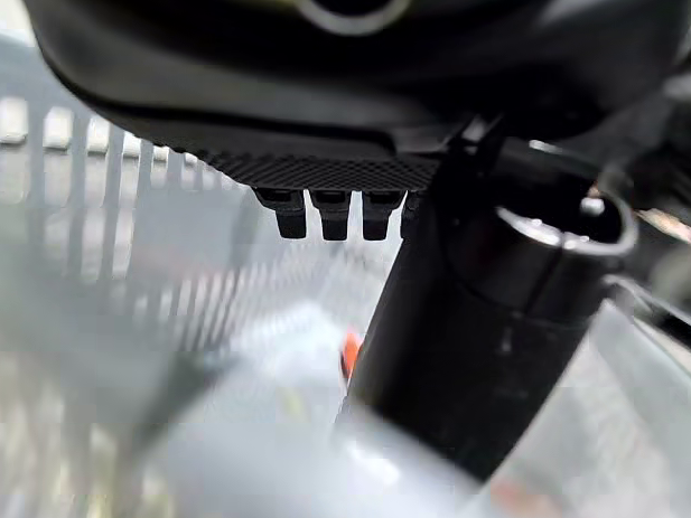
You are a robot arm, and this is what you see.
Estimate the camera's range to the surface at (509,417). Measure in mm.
about 61 millimetres
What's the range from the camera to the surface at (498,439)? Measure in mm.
about 65 millimetres
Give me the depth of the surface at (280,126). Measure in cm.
about 5.5 centimetres
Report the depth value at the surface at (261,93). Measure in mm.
about 49 millimetres
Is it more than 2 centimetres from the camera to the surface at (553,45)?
yep
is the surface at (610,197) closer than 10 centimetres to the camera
yep
